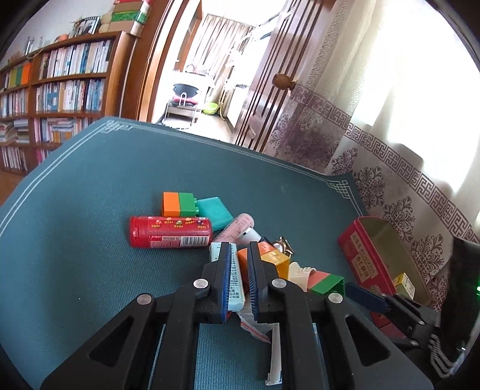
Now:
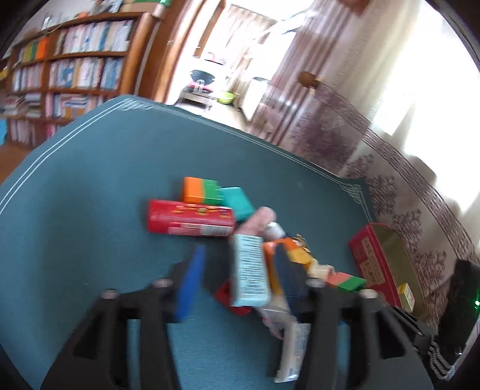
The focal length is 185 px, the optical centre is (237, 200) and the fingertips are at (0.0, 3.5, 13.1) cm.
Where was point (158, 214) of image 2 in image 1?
[139, 230]
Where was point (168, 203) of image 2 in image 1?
[148, 218]
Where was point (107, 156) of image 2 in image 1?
[92, 178]
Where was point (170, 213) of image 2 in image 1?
[150, 228]
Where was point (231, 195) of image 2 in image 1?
[209, 205]
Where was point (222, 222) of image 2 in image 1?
[199, 232]
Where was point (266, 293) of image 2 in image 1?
[240, 296]
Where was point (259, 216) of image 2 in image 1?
[237, 223]
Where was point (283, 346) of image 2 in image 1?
[272, 348]
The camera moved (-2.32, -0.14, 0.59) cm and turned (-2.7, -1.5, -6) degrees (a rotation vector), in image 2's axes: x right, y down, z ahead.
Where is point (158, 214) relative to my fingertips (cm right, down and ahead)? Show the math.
In image 1: (139, 230)
Lens distortion: too large to triangulate
Estimated depth ≈ 16.5 cm
Right of the camera ≈ -7.5 cm
Down from the camera ≈ 1.3 cm
Offset = (right, down, depth) − fingertips = (-7.5, 1.3, 16.5) − (0.0, 3.5, 13.1) = (-7.5, -2.2, 3.4) cm
Between the fingers? no
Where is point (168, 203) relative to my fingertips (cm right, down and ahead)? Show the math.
In image 1: (148, 218)
Lens distortion: too large to triangulate
Estimated depth ≈ 17.5 cm
Right of the camera ≈ -6.8 cm
Down from the camera ≈ 0.3 cm
Offset = (right, down, depth) − fingertips = (-6.8, 0.3, 17.5) − (0.0, 3.5, 13.1) = (-6.8, -3.2, 4.4) cm
Between the fingers? no
